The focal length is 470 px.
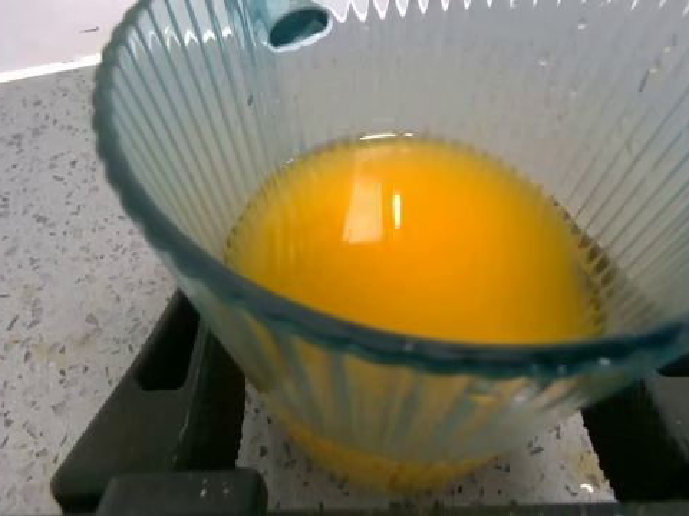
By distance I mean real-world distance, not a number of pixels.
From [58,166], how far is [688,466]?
0.722ft

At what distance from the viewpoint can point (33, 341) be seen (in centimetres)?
15.1

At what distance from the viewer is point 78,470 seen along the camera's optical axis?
0.064 m

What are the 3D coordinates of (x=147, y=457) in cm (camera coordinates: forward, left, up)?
(6.7, 2.8, -2.8)

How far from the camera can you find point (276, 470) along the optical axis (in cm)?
12.9

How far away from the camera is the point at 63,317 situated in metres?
0.155

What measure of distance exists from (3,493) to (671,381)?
15.8 cm

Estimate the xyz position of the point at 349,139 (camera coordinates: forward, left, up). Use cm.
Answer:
(11.8, -0.1, 3.0)

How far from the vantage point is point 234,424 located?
0.294 feet

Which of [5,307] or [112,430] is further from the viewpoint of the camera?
[5,307]

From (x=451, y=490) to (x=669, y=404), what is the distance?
7.3 cm

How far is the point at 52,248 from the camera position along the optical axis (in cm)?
17.0

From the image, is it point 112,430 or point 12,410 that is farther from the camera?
point 12,410

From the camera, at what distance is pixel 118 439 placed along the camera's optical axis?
6.8cm

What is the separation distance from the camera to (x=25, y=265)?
6.55 inches

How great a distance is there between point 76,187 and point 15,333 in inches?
2.46

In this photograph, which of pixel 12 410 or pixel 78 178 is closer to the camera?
pixel 12 410
